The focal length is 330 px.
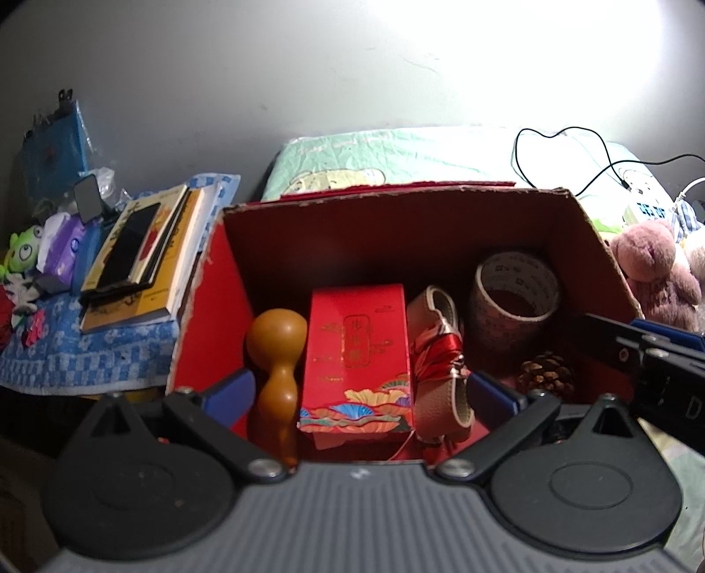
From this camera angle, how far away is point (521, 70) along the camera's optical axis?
44.3 cm

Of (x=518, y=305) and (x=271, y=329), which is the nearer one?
(x=271, y=329)

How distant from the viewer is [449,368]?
0.762ft

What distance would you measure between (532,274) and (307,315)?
0.225 metres

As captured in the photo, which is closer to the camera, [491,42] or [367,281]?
[367,281]

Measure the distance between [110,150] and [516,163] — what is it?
0.809 meters

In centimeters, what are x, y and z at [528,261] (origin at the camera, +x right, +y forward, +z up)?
(15.6, 28.3, 3.0)

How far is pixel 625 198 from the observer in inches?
16.29

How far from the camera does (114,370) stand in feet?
1.030

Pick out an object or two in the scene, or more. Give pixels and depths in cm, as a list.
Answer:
- wooden gourd (276, 353): 25.0 cm
- pine cone (547, 375): 21.5 cm
- red gift box (357, 348): 25.1 cm
- open red cardboard box (397, 229): 25.8 cm
- coiled beige strap (441, 348): 24.6 cm
- tape roll (513, 293): 31.9 cm

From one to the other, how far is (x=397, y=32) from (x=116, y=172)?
2.136 ft

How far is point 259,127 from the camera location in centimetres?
53.7

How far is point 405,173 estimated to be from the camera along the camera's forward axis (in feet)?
1.518

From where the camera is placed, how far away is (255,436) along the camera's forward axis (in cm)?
24.3

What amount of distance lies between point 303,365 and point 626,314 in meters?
0.245

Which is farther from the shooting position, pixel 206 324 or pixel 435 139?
pixel 435 139

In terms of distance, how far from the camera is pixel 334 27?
0.397 meters

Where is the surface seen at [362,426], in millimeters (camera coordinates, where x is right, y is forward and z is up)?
(-1, 215, -92)
